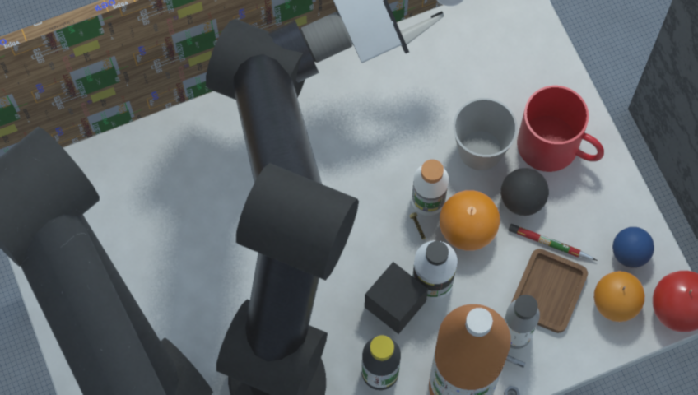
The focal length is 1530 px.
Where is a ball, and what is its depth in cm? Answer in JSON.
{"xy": [524, 192], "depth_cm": 208.7}
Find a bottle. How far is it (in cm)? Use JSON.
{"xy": [522, 320], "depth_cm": 197.4}
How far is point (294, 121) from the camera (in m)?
1.836
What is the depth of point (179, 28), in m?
2.190
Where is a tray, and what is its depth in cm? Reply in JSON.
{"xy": [552, 287], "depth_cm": 210.2}
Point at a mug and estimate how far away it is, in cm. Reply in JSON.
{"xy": [556, 125], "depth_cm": 218.9}
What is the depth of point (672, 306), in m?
2.024
